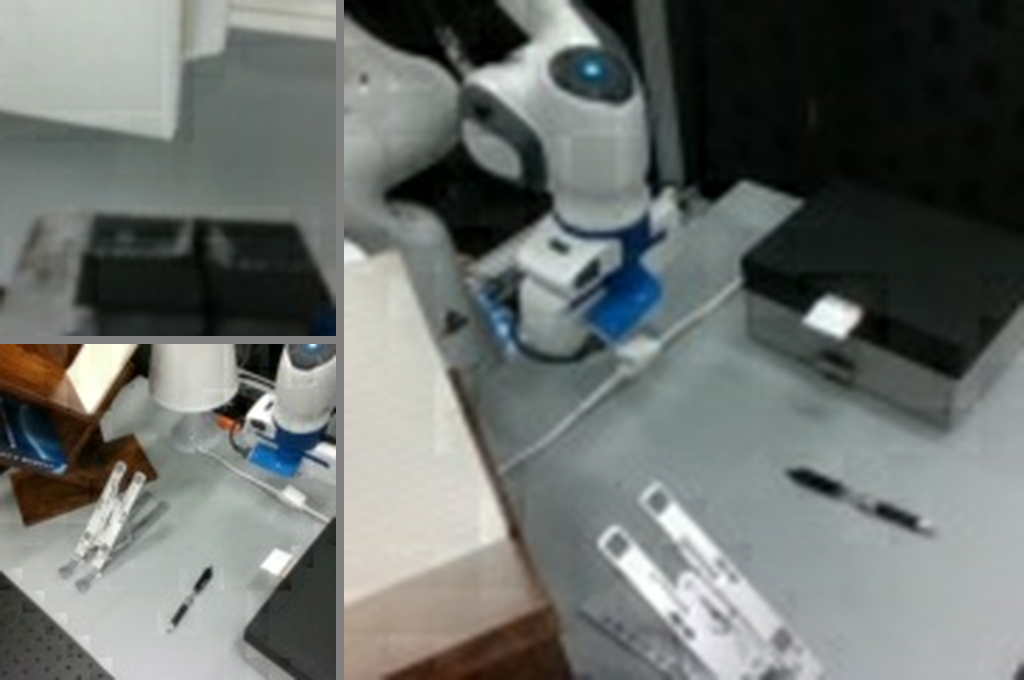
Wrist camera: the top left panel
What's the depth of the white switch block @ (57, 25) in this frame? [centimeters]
It's about 8.9 centimeters away.

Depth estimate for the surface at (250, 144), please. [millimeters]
Approximately 129 millimeters.

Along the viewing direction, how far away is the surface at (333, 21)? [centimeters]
10.4 centimeters.

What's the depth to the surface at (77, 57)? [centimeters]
Its depth is about 9.1 centimeters.

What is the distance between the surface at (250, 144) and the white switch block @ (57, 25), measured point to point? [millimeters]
Looks like 55 millimeters.

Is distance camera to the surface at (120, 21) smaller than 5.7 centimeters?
nope

